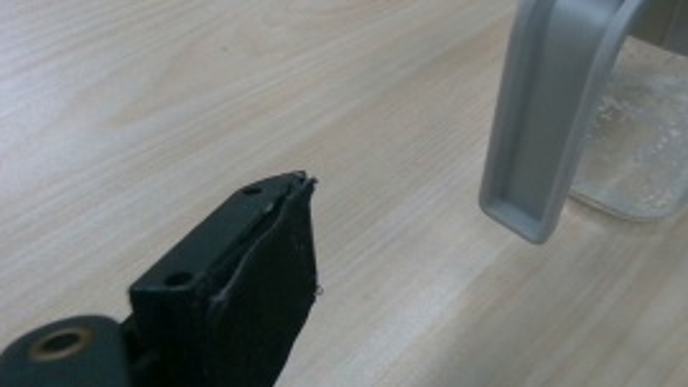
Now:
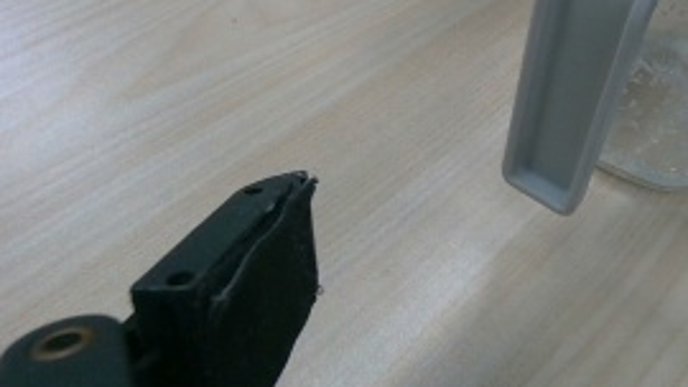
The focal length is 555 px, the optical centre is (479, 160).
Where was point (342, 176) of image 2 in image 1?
[325, 203]
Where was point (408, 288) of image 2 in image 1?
[387, 314]
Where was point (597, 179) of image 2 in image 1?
[570, 209]
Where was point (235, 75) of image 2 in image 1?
[224, 102]
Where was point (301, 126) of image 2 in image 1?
[287, 153]
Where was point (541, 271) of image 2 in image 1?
[516, 297]
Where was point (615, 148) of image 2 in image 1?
[587, 180]
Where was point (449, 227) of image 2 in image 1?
[428, 254]
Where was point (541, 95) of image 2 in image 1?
[515, 131]
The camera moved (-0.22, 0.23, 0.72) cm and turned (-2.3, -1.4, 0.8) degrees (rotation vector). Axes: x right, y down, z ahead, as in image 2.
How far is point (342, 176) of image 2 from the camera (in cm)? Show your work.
In image 1: (325, 203)
Lens distortion: small
Without the rotation = (325, 203) rotated by (2.3, 1.4, -0.8) degrees = (340, 182)
Shift in y = 182 − 176 = 6 px, too small to triangulate
Estimated depth ≈ 17.2 cm
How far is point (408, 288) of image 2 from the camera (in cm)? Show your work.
In image 1: (387, 314)
Lens distortion: small
Without the rotation = (387, 314) rotated by (2.3, 1.4, -0.8) degrees = (404, 291)
Shift in x = 404 − 408 = -4 px, too small to triangulate
Estimated depth ≈ 15.0 cm
